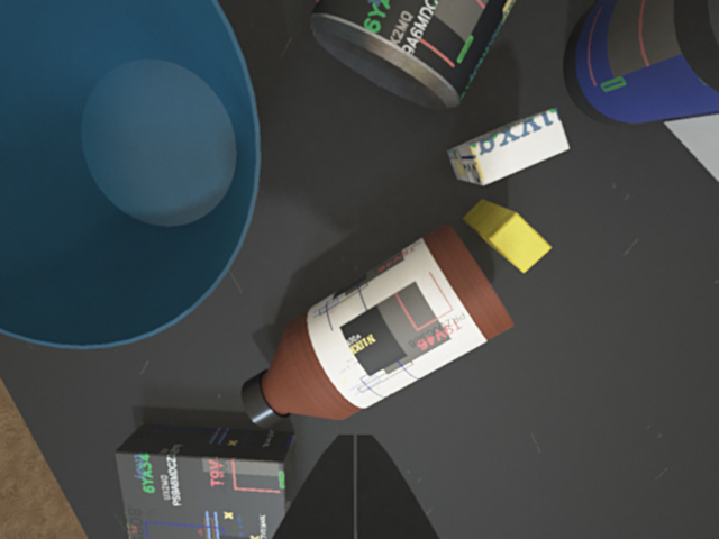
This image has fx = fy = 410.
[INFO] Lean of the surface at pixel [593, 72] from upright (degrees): 0
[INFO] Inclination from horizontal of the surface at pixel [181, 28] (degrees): 63
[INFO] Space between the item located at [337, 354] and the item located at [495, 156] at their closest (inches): 0.9
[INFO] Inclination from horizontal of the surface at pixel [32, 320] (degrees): 73
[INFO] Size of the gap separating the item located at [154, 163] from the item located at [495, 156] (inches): 3.1
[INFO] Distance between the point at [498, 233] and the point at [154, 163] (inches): 7.5
